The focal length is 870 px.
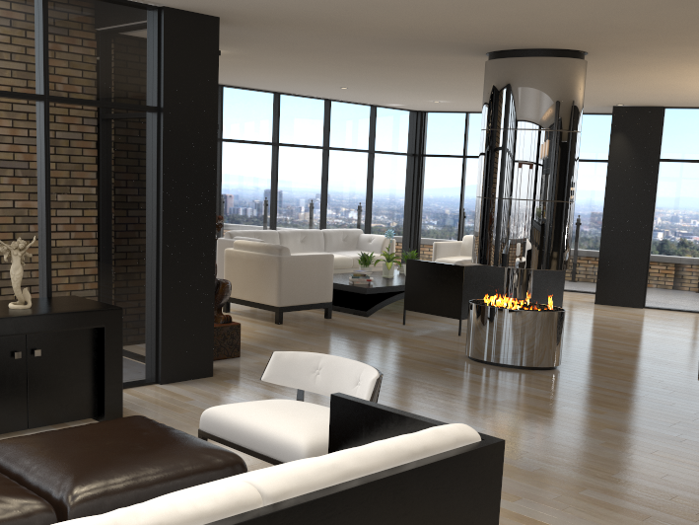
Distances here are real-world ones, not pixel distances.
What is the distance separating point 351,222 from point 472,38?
672 cm

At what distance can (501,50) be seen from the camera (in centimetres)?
761

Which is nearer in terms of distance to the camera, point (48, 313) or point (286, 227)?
point (48, 313)

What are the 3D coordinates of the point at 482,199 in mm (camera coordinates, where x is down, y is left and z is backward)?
(-552, -1185, -7817)

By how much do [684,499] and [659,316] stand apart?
7266 millimetres

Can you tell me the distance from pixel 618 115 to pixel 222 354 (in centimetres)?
716

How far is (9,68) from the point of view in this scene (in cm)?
563

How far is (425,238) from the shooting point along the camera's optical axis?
14.6 m

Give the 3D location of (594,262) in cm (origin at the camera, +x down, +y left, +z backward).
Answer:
(0, -381, -1356)

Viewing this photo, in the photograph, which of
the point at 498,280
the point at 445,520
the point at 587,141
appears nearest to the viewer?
the point at 445,520

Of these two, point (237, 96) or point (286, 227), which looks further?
point (286, 227)

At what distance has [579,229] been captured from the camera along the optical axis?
13.6 metres

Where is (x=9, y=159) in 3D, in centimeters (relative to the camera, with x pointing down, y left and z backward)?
(-66, 219, -567)

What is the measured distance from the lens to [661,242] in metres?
12.1

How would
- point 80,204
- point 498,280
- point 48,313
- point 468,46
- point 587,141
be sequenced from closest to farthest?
point 48,313 < point 80,204 < point 468,46 < point 498,280 < point 587,141

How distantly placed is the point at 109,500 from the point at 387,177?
11326mm

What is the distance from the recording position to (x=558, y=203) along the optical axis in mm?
7520

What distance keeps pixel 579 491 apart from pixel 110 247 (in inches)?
143

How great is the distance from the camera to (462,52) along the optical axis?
785 cm

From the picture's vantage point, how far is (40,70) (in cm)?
576

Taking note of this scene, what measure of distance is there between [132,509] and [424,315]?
8.68 meters

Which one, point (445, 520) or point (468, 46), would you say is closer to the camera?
point (445, 520)

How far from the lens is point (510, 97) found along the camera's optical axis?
756cm
